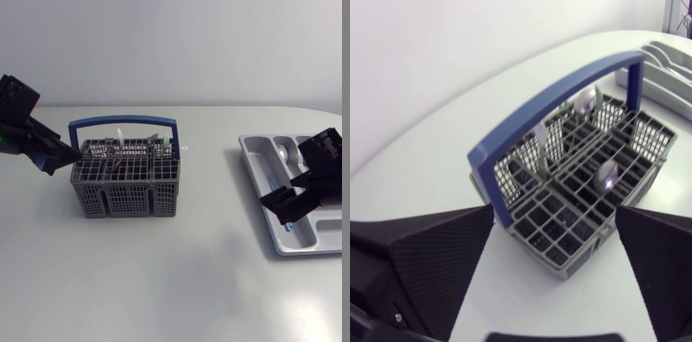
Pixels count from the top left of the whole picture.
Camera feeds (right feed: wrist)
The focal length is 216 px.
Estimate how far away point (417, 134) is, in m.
0.476
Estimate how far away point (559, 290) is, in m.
0.245
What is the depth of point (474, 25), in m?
0.477
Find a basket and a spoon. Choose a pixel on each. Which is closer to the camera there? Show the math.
Basket: pixel (582, 180), depth ~ 22.2 cm
Spoon: pixel (606, 173), depth ~ 20.2 cm
Compare the depths: 20.2 < 22.2
Answer: spoon
